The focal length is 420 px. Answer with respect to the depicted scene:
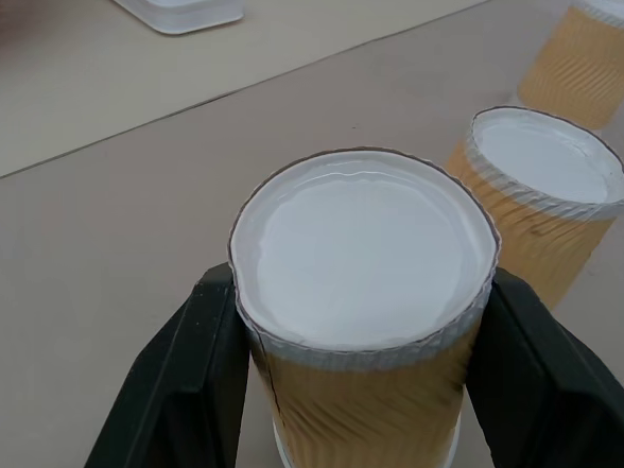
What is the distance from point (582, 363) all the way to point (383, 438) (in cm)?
3.6

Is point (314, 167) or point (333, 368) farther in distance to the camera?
point (314, 167)

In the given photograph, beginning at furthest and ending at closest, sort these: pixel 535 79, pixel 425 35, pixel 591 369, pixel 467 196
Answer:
pixel 425 35, pixel 535 79, pixel 467 196, pixel 591 369

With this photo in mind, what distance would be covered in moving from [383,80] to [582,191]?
0.23 meters

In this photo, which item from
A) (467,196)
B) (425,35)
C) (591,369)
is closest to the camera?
(591,369)

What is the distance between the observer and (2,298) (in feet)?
0.53

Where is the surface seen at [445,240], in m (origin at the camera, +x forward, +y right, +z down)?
(0.079, 0.025, 0.001)

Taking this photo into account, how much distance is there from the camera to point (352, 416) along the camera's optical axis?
0.07 m

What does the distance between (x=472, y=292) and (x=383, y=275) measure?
0.01 m

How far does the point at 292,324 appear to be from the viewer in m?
0.07

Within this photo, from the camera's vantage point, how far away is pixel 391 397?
70 mm

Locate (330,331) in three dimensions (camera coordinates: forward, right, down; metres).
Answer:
(0.067, 0.003, 0.016)

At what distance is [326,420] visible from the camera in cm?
7.5

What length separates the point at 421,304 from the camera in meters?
0.07

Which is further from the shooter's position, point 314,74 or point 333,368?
point 314,74

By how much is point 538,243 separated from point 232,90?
0.23 metres

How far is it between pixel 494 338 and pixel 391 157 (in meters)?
0.04

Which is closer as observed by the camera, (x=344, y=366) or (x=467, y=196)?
(x=344, y=366)

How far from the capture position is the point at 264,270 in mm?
77

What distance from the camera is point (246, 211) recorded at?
0.09 metres

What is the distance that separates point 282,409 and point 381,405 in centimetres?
2.1

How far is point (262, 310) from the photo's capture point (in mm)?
71

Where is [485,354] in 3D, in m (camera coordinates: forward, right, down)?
(0.078, 0.032, 0.023)
